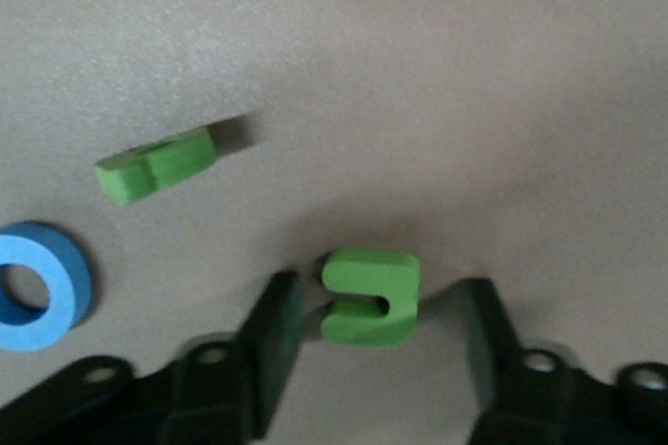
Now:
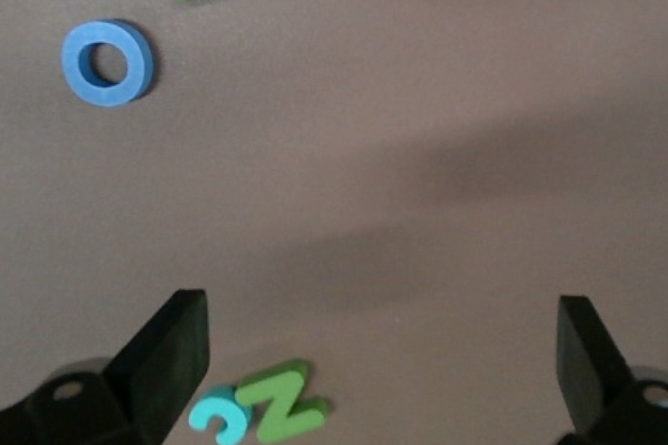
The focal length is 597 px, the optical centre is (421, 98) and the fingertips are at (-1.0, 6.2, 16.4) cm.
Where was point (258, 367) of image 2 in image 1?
out of view
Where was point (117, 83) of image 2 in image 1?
[40, 315]
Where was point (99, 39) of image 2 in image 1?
[2, 259]
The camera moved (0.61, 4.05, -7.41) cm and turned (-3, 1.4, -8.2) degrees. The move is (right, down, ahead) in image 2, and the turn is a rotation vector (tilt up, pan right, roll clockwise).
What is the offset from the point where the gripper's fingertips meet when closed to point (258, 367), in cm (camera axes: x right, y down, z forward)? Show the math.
Same point in image 1: out of view, so can't triangulate
Estimated depth ≈ 26.5 cm
Right of the camera = (x − centre x) × depth ÷ focal length = (258 − 421) × 26.5 ÷ 597 = -7.2 cm
Down from the camera = (y − centre y) × depth ÷ focal length = (367 − 98) × 26.5 ÷ 597 = 11.9 cm
Offset = (right, down, depth) − fingertips = (-7.2, 11.9, 26.5) − (-1.0, 6.2, 16.4) = (-6.2, 5.7, 10.1) cm
Between the fingers? no
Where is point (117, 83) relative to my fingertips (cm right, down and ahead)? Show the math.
Same point in image 1: (40, 315)
Lens distortion: small
With the camera's turn undone = (40, 315) rotated by (3, -1.4, 8.2) degrees = (0, 226)
Shift in y = 226 − 83 = 143 px
Pixels from centre = 226 − 98 = 128 px
Depth = (focal length × move down − pixels from centre × move ahead) ÷ shift = (597 × 4.05 − 128 × (-7.41)) ÷ 143 = (2417.85 − (-948.48)) ÷ 143 = 3366.33 ÷ 143 = 23.5 cm
Right of the camera = (x − centre x) × depth ÷ focal length = (117 − 421) × 23.5 ÷ 597 = -12.0 cm
Down from the camera = (y − centre y) × depth ÷ focal length = (83 − 98) × 23.5 ÷ 597 = -0.6 cm
Offset = (right, down, depth) − fingertips = (-12.0, -0.6, 23.5) − (-1.0, 6.2, 16.4) = (-11.0, -6.8, 7.1) cm
Between the fingers? no
